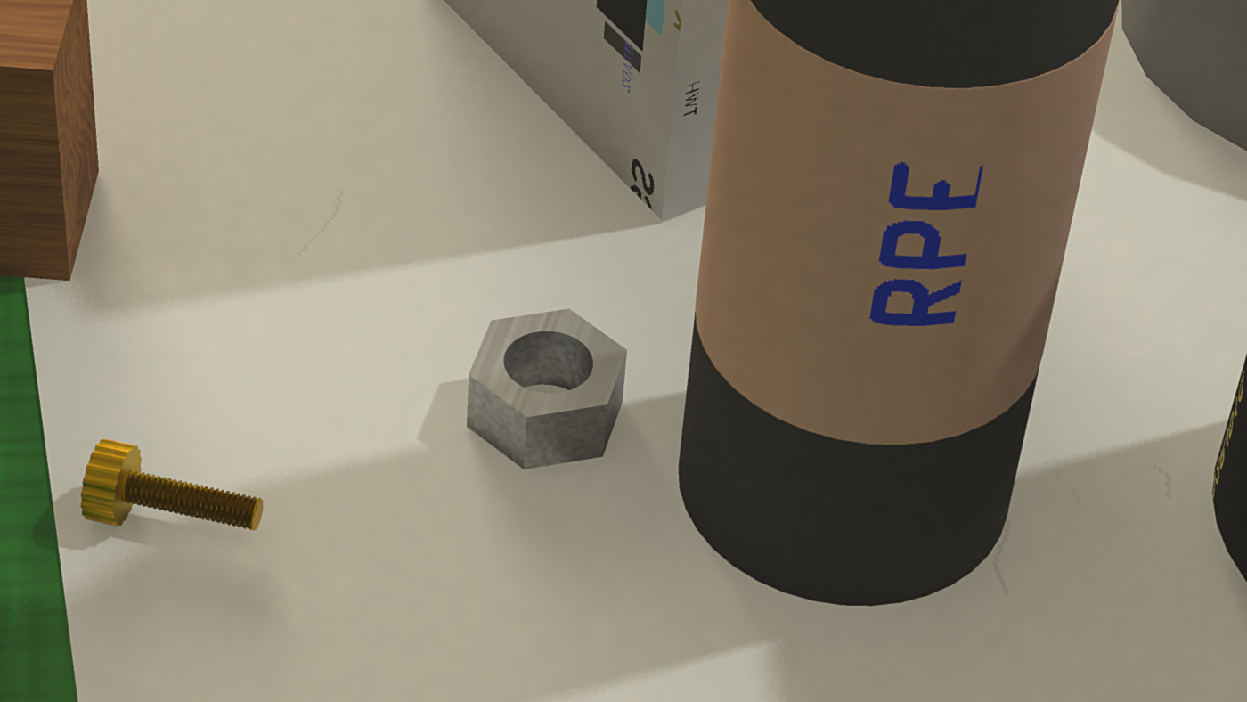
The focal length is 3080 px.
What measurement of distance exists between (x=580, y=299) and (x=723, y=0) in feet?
0.207

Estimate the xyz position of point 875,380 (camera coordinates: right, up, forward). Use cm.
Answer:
(4.1, -0.5, 49.8)

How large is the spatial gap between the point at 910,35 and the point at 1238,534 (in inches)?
5.26

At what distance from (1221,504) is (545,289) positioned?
5.29 inches

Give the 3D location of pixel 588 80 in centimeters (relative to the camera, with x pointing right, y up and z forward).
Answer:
(-0.7, 5.4, 61.0)

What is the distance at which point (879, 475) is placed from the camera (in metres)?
0.513

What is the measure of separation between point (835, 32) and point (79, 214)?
0.625ft

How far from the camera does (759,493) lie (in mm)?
525

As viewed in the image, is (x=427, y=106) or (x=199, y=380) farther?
(x=427, y=106)

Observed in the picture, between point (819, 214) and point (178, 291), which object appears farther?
point (178, 291)

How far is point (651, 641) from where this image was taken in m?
0.527

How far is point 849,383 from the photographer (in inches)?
19.66

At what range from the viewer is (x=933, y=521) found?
1.721 feet

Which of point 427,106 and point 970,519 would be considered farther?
point 427,106

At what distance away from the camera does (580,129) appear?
2.035 feet

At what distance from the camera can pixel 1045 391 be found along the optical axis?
0.578 m

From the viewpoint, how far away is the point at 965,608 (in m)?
0.537
